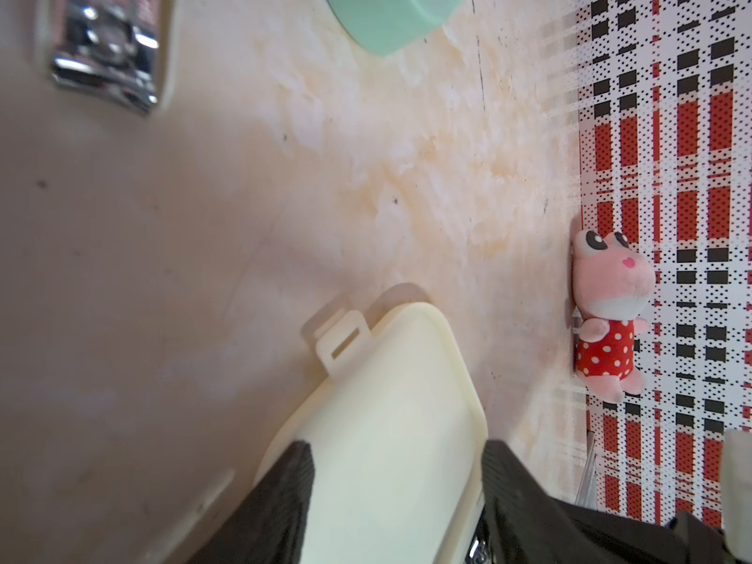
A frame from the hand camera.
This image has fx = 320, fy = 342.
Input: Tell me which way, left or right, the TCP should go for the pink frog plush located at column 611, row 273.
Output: Right.
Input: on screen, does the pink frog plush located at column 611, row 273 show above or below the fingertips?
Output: Above.
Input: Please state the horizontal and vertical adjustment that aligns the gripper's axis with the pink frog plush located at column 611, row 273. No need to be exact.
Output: Right: 26 centimeters and down: 8 centimeters.
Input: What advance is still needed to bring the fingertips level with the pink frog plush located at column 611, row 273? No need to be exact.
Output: 28 centimeters.
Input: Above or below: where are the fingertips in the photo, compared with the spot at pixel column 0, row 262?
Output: Below.
